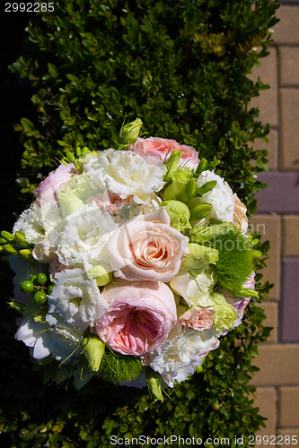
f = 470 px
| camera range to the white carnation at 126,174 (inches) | 16.2 |
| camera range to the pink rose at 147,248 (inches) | 15.3 |
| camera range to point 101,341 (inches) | 16.0 |
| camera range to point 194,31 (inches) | 22.3 |
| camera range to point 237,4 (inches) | 22.1 |
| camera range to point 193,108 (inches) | 22.5 |
